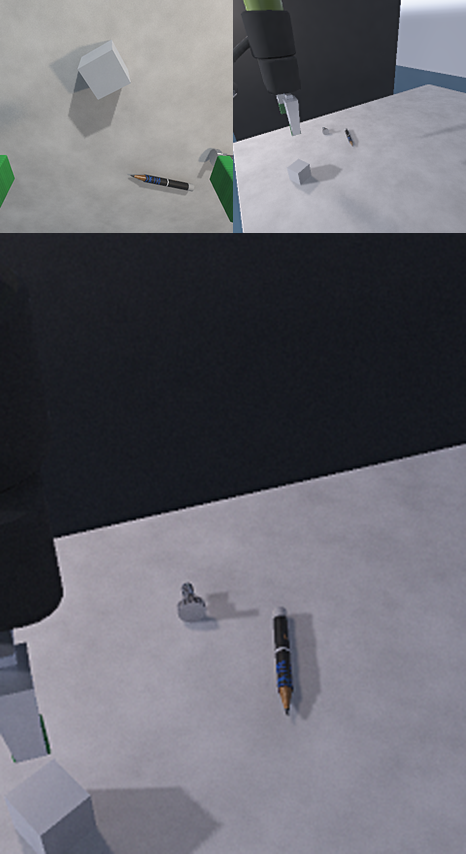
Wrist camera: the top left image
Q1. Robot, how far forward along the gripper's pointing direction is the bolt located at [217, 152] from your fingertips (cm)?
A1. Still 14.5 centimetres.

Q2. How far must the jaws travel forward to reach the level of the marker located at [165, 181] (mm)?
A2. Estimated 150 millimetres.

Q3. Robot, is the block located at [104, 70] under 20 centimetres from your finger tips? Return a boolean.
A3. true

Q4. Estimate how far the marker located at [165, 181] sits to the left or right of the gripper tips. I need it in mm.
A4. Looks like 83 millimetres right.

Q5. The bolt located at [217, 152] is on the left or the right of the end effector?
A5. For the bolt located at [217, 152], it's right.

